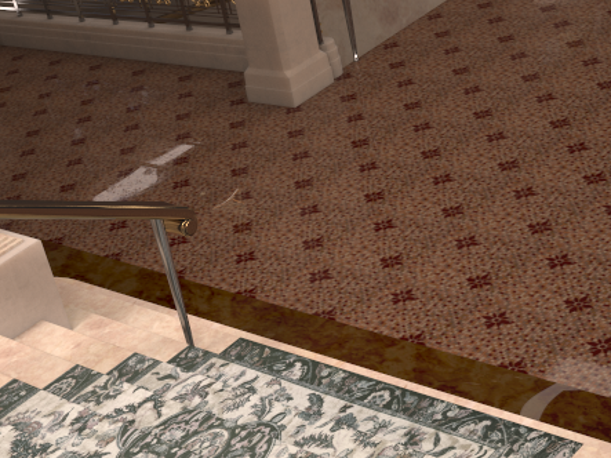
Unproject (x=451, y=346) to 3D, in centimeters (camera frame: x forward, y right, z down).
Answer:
(562, 67, 55)

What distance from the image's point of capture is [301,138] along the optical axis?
26.5 ft

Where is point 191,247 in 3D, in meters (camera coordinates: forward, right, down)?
(7.01, -0.66, 0.11)

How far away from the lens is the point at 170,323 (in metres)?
6.00

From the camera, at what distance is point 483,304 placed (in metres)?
5.90

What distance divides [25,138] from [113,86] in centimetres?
96

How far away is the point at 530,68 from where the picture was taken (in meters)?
8.33

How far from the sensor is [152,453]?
13.6 feet

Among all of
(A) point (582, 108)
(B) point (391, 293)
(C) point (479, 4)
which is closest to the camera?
(B) point (391, 293)

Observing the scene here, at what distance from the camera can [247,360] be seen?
557 centimetres

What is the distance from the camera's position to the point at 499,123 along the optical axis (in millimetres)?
7660

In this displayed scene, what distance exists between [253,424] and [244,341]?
113 cm

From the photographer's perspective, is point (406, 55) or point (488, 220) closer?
point (488, 220)

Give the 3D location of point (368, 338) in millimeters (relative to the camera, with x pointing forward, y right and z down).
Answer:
(5820, 302, 526)

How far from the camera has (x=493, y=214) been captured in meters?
6.66

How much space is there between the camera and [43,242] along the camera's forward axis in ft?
24.5

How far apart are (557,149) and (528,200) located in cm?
61

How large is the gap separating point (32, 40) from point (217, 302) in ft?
17.8

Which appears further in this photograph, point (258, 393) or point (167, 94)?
point (167, 94)

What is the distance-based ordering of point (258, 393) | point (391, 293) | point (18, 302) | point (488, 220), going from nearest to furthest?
point (258, 393) < point (18, 302) < point (391, 293) < point (488, 220)

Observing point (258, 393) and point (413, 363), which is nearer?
point (258, 393)

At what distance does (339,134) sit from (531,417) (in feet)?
10.9

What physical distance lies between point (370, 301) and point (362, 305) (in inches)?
2.0
